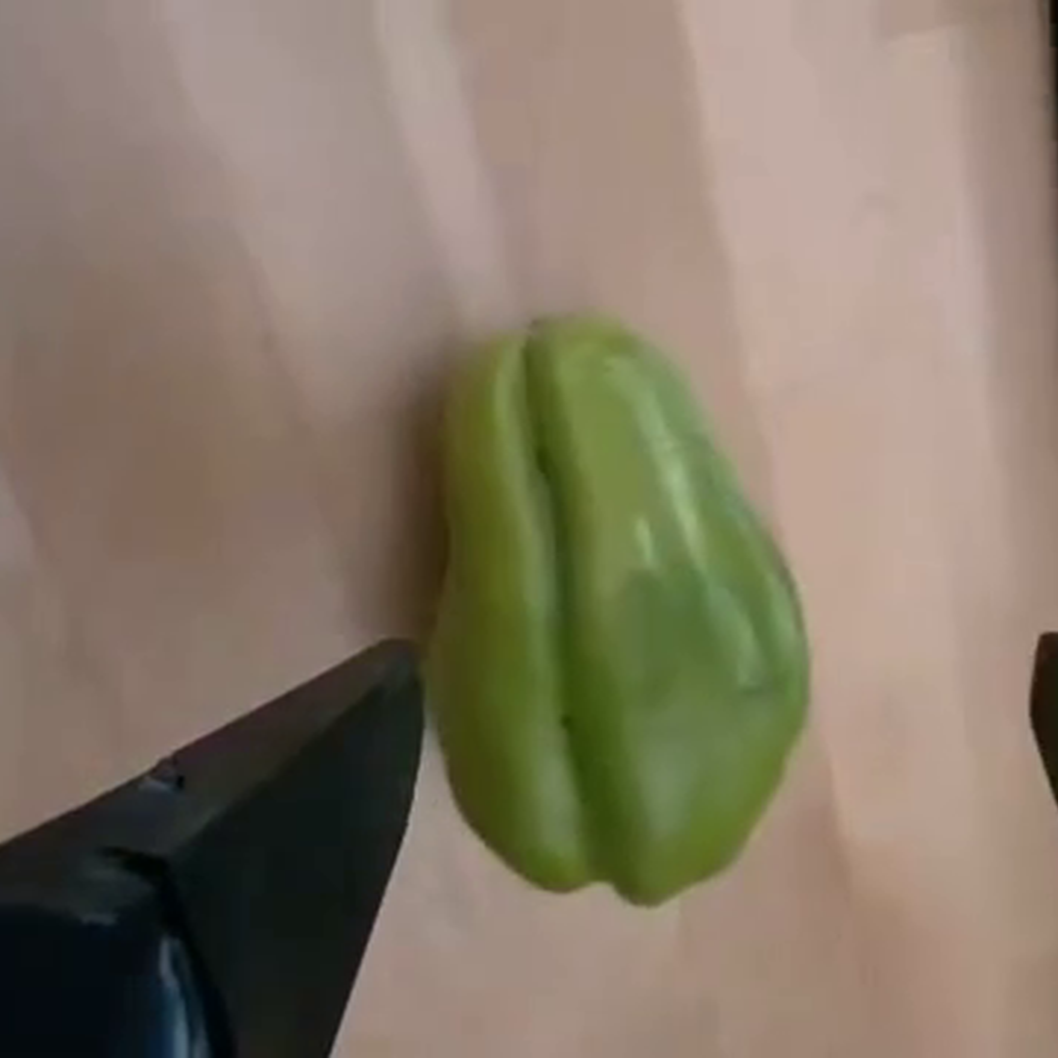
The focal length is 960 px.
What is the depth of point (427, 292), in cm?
17.9
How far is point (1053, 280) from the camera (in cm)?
24.6
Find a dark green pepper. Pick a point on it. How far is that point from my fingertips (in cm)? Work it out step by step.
Where the fingertips would meet: at (716, 691), depth ~ 10.9 cm
Dark green pepper: at (615, 665), depth ~ 15.2 cm
Ahead = object depth - fingertip depth = 15.2 - 10.9 = 4.3 cm
Right of the fingertips ~ -1.2 cm
Down from the fingertips ~ 0.3 cm
Total distance = sqrt(ahead**2 + right**2 + down**2) = sqrt(4.3**2 + (-1.2)**2 + 0.3**2) = 4.5 cm
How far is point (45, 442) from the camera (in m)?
0.157
